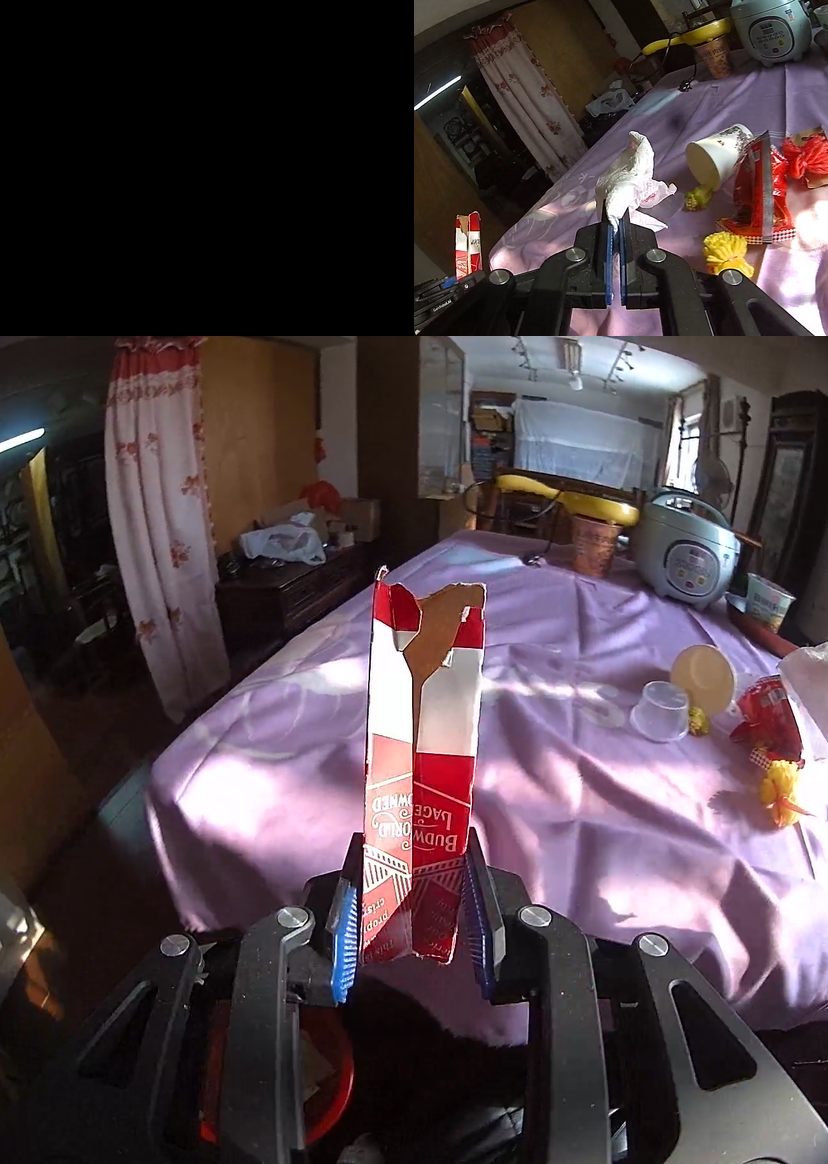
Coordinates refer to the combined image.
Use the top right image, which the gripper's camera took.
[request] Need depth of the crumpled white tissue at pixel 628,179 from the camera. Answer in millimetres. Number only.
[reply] 140
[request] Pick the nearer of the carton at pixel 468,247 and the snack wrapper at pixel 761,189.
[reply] snack wrapper
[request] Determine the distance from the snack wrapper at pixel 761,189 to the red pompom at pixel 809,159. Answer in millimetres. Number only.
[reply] 79
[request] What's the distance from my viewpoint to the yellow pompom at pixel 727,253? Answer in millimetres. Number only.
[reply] 189
